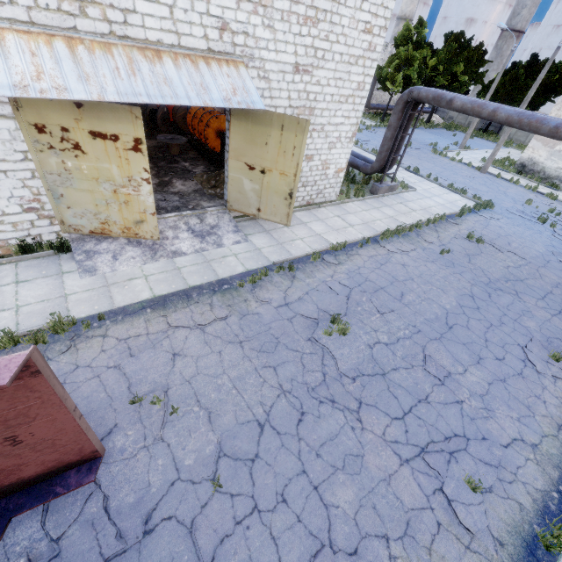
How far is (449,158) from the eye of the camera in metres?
26.8

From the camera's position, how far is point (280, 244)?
11.0 metres

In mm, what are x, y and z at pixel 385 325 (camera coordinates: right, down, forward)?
(3148, 1341, 8500)

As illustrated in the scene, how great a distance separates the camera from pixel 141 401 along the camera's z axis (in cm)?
576

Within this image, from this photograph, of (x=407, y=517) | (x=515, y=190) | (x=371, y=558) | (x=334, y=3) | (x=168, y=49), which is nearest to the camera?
(x=371, y=558)

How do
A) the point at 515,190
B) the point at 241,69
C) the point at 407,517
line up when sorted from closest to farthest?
the point at 407,517
the point at 241,69
the point at 515,190

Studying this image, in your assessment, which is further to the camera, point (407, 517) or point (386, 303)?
point (386, 303)

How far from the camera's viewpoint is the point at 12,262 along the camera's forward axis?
812cm

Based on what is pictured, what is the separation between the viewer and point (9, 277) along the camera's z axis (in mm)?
7715

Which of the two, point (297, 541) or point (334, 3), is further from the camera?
point (334, 3)

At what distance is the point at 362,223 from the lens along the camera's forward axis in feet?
44.1

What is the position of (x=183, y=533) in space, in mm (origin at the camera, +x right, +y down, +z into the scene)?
(-1511, 3931, 4375)

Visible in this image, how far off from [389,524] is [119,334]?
22.4ft

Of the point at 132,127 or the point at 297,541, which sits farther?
the point at 132,127

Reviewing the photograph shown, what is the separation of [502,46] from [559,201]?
84775mm

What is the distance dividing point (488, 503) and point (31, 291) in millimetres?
11453

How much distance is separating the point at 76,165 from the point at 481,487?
1185cm

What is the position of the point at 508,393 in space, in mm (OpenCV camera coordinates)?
(5911, 2927, 7289)

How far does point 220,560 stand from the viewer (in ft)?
13.8

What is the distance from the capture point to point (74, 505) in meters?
4.40

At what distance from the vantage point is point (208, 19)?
766 centimetres

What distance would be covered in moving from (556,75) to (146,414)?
61845 millimetres

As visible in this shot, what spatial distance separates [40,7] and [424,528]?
41.8 ft
